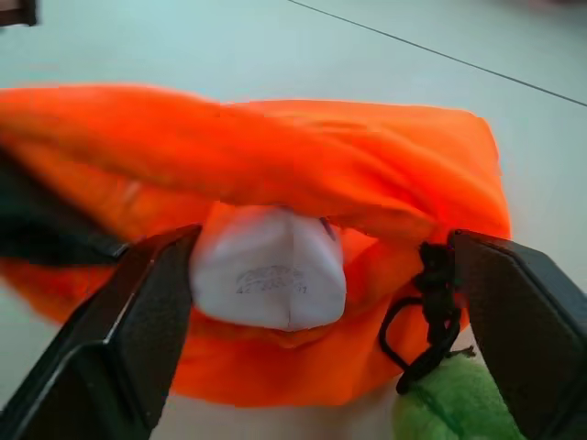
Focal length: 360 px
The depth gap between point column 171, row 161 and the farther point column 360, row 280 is 30mm.
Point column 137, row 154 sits 84mm from the camera.
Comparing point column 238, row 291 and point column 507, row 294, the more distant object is point column 238, row 291.
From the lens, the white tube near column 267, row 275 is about 91mm away.
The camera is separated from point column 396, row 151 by 95mm.
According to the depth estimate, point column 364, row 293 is 115mm from the camera.
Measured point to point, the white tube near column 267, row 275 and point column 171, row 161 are 36mm apart.
